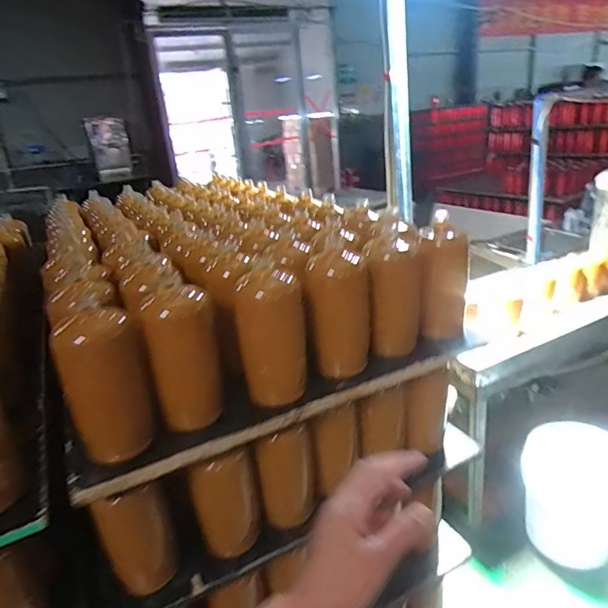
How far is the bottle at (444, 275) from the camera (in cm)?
71.6
